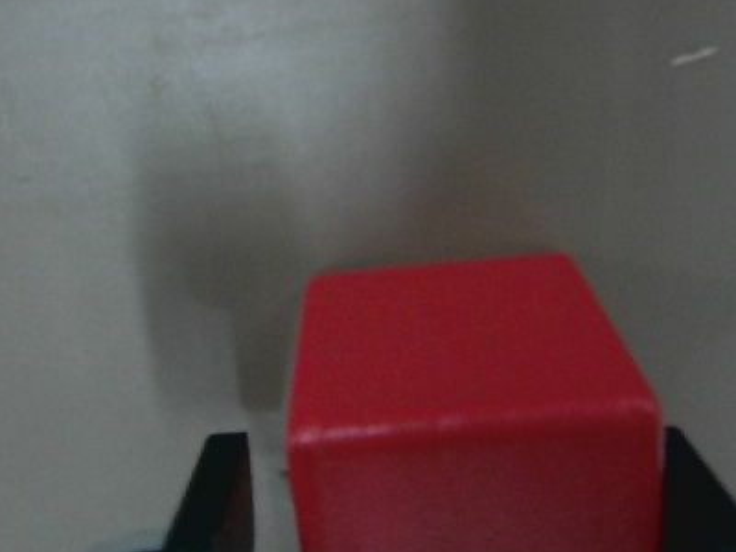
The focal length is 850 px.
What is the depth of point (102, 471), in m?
0.175
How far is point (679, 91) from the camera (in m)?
0.153
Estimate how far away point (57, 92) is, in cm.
15.1
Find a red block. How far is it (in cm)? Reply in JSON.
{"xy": [475, 425], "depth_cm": 11.5}
